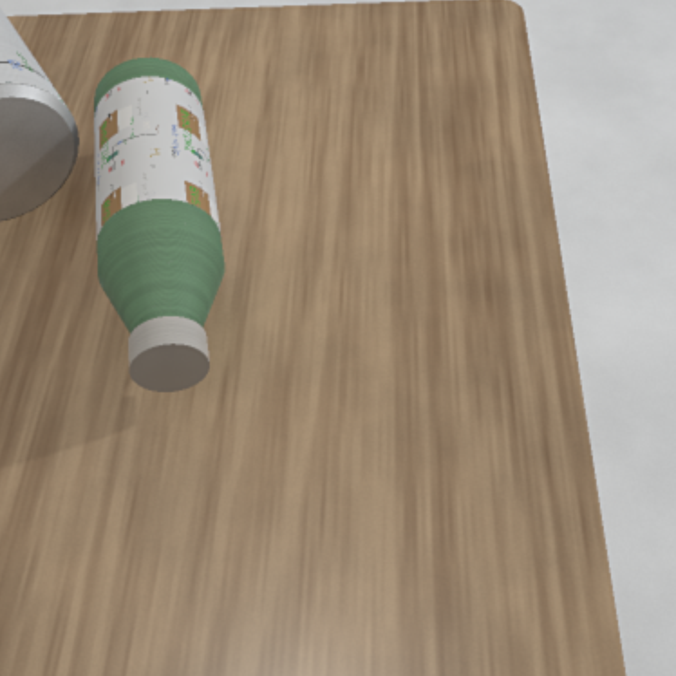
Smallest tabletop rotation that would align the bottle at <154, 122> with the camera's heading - 7 degrees
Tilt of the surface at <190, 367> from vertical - 0 degrees
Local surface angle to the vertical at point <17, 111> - 0 degrees
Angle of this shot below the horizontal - 53 degrees
